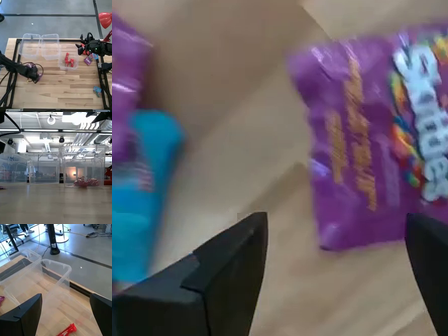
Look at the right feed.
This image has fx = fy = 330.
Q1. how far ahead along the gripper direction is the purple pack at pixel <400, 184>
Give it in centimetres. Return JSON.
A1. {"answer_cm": 3.1}

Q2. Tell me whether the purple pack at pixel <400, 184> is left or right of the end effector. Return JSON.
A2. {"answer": "right"}

